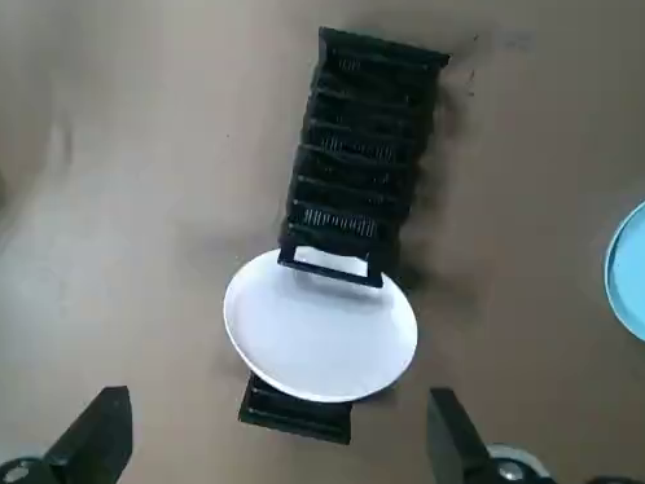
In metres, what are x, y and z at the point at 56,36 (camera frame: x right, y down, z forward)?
(-0.282, -0.218, 0.511)

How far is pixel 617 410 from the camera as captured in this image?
1.938ft

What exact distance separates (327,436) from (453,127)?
1.133 feet

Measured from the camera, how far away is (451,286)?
0.563m

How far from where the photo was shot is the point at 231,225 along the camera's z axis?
1.814 feet

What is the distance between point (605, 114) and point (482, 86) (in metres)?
0.131

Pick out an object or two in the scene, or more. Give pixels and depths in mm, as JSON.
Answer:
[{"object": "rack", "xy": [367, 152], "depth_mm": 491}]

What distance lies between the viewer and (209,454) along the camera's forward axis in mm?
617

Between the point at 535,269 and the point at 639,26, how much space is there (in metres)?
0.268

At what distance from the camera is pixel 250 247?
558 mm

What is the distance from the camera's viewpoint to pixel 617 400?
58.8 cm

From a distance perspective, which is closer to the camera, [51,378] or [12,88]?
[12,88]

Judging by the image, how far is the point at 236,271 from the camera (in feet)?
1.853

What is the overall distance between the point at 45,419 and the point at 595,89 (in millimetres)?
730

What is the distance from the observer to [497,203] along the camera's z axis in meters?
0.542

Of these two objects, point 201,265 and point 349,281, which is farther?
point 201,265

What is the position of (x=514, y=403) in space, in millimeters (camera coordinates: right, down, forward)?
(222, 186, 592)

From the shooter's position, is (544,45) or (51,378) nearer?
(544,45)
